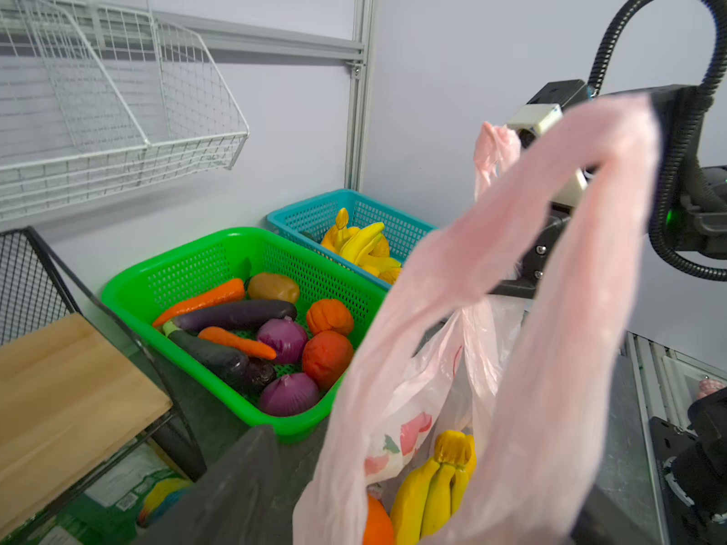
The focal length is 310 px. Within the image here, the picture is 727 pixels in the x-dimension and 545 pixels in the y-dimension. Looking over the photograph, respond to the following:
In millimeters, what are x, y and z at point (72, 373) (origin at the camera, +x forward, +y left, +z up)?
(264, 230, -75)

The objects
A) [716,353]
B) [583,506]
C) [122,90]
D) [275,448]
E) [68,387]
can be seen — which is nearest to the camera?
[583,506]

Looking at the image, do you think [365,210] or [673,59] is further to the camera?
[365,210]

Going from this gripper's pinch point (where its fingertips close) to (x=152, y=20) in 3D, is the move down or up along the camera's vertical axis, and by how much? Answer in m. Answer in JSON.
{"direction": "up", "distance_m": 0.314}

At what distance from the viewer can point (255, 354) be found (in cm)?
42.8

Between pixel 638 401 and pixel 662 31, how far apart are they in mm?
562

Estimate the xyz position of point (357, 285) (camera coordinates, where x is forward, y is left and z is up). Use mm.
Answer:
(512, 6, -20)

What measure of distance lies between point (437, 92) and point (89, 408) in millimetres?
718

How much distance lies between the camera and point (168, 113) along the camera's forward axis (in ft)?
1.448

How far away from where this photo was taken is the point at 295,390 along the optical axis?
1.261 ft

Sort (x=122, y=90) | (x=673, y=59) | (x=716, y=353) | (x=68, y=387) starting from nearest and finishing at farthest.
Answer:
(x=68, y=387) < (x=122, y=90) < (x=673, y=59) < (x=716, y=353)

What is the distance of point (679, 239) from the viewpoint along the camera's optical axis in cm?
22.8

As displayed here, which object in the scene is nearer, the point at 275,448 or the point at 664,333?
the point at 275,448

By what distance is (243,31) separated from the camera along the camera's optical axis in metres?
0.451

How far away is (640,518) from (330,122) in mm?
827

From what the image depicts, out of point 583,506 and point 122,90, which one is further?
point 122,90

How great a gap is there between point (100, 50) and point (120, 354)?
0.312 meters

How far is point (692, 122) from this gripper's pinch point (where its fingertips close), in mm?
292

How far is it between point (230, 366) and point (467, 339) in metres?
0.285

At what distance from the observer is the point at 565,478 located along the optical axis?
0.060 meters

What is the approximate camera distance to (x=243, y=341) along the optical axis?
443mm

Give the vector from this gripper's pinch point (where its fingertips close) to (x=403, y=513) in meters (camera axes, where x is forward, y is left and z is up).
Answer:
(0.181, -0.030, -0.153)

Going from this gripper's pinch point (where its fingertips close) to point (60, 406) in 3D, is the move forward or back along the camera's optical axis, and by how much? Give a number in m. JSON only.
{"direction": "forward", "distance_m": 0.149}

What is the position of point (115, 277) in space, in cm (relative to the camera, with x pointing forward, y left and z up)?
(46.0, 34.6, -0.6)

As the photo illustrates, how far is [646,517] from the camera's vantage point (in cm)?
35.5

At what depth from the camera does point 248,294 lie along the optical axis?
561 millimetres

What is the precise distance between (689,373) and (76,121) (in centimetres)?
102.8
